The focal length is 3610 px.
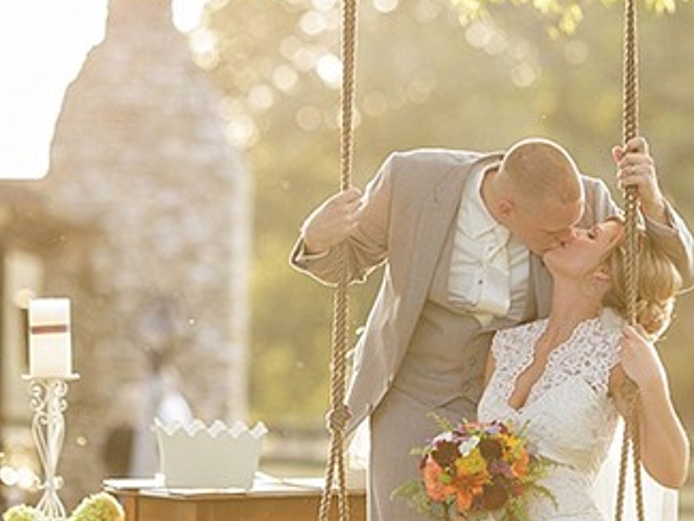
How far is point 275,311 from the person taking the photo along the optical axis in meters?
54.7

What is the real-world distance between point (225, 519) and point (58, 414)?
914 mm

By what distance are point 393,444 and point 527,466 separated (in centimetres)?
92

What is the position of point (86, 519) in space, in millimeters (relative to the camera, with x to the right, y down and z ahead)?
(-785, 782, 10894)

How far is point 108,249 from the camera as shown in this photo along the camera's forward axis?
3138cm

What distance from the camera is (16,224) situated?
29164mm

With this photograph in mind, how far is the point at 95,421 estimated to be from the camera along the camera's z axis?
1209 inches

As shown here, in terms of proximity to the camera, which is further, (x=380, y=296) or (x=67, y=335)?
(x=67, y=335)

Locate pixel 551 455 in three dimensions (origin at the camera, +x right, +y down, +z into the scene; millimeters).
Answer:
(425, 405, 7503)

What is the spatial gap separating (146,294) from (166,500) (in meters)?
21.3

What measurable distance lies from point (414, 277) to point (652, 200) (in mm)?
768

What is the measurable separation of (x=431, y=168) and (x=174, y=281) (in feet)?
76.7

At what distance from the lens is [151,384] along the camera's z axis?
29933 millimetres

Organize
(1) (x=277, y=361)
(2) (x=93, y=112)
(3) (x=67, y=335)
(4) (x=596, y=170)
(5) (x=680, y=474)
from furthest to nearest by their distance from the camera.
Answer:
(1) (x=277, y=361) → (4) (x=596, y=170) → (2) (x=93, y=112) → (3) (x=67, y=335) → (5) (x=680, y=474)

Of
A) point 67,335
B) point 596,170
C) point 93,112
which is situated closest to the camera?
point 67,335

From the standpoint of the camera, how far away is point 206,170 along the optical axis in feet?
103

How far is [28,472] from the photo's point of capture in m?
28.5

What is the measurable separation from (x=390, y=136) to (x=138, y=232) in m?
13.0

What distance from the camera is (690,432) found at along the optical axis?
55017 millimetres

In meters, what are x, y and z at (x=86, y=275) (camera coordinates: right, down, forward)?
(-2.27, 0.13, 31.46)

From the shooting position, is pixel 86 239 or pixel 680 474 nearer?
pixel 680 474

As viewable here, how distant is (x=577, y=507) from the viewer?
24.7 feet

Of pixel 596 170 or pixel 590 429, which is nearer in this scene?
pixel 590 429
